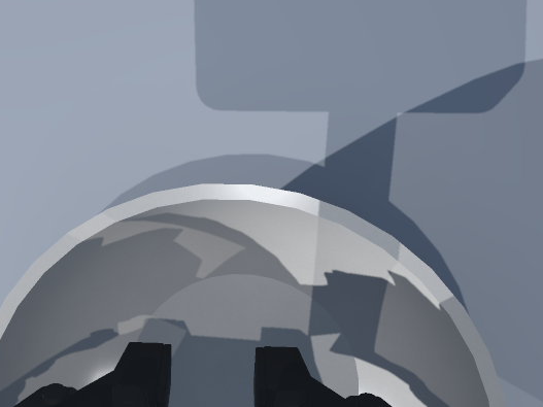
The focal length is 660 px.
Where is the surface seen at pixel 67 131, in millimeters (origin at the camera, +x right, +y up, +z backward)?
(-51, 18, -163)

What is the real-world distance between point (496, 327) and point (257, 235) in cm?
6.4

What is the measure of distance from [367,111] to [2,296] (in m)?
0.105

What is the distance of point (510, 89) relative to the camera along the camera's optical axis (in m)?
0.157

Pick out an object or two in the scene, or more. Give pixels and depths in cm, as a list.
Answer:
- bowl [236,301]: 16.3 cm

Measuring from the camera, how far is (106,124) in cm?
16.2

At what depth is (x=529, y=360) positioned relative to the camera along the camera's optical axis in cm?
16.6

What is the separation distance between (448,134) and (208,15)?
2.51 inches

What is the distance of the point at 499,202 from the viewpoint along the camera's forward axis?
0.161 m

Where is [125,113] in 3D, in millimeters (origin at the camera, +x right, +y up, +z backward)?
(-36, 22, -161)

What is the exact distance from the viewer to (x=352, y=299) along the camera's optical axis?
15.5cm

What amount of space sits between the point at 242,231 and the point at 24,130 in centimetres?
6.3

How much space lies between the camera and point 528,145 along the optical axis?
15.9cm

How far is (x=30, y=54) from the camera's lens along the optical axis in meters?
0.160

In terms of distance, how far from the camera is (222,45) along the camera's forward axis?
0.519 feet
